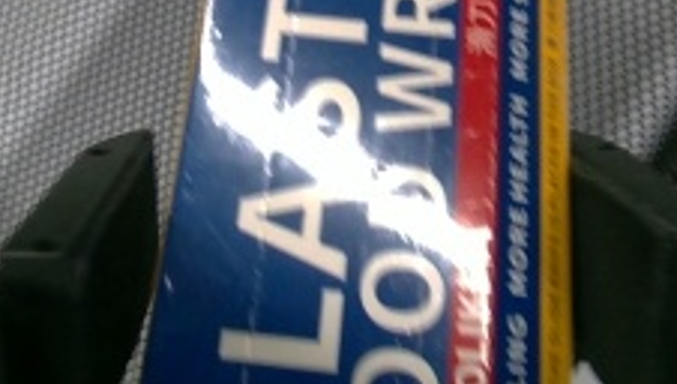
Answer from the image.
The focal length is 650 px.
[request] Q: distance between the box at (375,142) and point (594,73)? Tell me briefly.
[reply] 5.4 in
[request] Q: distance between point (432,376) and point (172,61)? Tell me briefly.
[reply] 6.5 in
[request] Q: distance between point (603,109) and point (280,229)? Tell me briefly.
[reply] 5.7 in
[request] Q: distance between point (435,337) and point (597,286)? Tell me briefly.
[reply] 0.8 in
